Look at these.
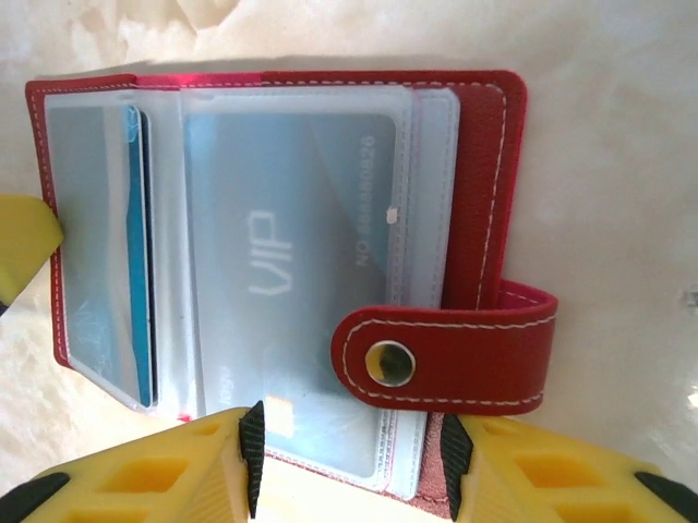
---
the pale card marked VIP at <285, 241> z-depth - 0.099 metres
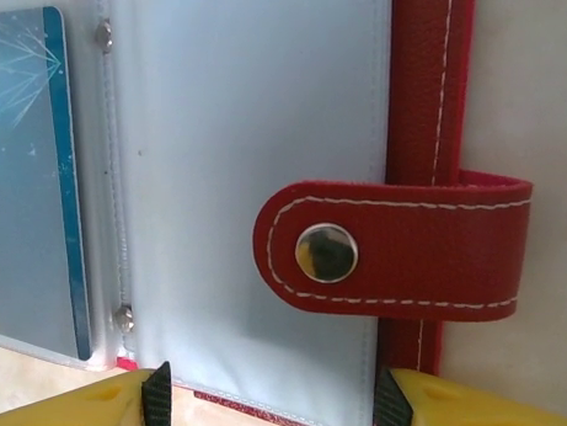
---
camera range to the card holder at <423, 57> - 0.080 metres
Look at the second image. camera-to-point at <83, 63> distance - 0.107 metres
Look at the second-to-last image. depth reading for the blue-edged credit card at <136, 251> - 0.122 metres
